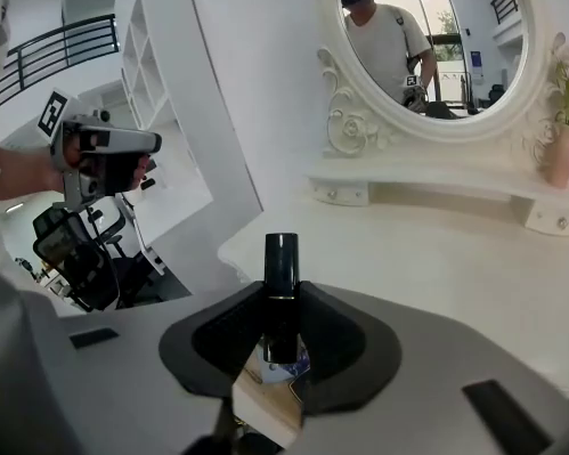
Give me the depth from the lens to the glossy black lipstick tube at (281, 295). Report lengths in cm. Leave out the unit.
10.7
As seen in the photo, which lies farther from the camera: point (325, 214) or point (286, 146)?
point (286, 146)
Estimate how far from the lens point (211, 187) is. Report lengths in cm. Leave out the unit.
74.3
